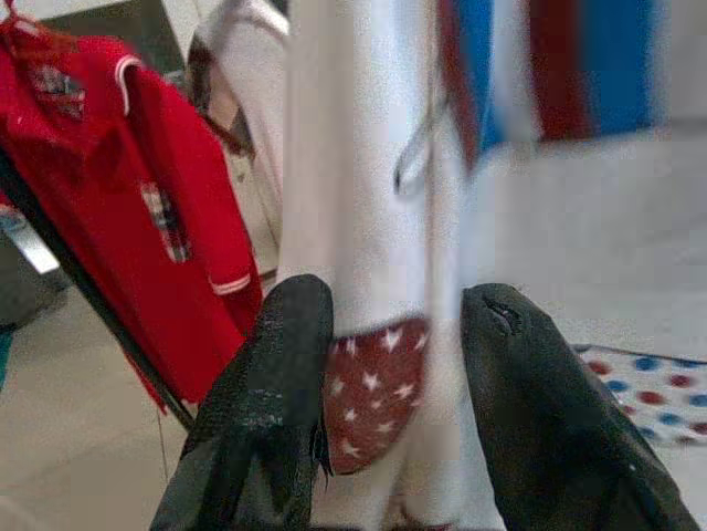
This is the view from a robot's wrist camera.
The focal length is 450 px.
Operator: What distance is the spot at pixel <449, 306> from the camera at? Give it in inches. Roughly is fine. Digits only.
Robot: 4
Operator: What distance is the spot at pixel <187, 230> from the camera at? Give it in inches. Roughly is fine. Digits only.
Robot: 18
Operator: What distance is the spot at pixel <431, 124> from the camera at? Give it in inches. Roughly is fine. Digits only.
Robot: 3
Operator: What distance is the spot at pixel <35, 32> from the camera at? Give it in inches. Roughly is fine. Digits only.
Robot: 17
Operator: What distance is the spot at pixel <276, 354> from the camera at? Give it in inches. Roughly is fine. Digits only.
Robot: 3
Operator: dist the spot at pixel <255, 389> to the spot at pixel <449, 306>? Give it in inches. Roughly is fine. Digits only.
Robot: 2
